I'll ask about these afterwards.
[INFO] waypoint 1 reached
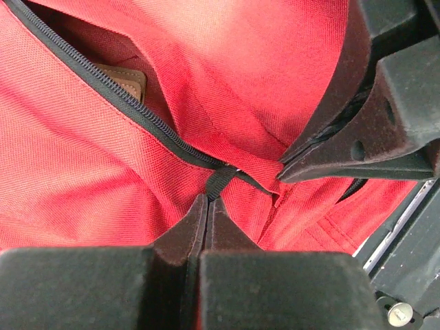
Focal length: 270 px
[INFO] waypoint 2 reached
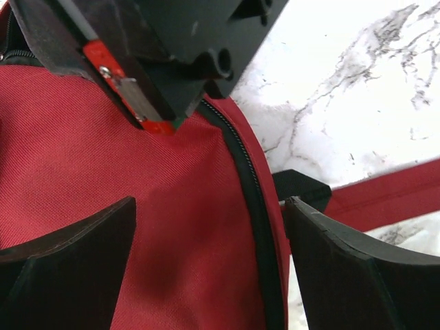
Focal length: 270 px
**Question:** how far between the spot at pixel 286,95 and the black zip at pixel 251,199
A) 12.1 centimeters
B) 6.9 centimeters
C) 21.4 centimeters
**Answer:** A

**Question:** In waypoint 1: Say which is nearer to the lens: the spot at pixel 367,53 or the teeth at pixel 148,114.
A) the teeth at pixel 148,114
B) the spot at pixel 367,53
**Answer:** B

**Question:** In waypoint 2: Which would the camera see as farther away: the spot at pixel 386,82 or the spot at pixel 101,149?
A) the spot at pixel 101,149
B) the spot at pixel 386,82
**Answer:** B

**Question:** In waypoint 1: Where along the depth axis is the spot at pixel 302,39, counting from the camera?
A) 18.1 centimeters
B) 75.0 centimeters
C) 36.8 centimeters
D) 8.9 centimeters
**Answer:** A

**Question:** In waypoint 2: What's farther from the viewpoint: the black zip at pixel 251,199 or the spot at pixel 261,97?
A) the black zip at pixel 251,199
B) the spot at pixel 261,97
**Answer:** B

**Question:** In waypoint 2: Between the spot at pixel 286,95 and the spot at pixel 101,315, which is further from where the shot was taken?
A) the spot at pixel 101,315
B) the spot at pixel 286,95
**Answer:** B

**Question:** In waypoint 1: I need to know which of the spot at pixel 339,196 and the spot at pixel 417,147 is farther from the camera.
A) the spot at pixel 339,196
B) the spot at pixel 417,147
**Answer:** A

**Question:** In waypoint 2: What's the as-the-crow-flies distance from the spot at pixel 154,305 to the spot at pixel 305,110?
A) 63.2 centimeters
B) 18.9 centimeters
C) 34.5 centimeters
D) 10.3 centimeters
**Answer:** B

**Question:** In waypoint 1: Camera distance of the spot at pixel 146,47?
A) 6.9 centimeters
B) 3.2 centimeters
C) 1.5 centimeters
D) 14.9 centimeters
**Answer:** D

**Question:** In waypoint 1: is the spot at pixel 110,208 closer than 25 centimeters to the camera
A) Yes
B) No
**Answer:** A

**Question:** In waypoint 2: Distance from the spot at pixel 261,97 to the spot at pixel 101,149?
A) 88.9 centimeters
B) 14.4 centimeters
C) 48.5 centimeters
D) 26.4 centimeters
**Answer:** B

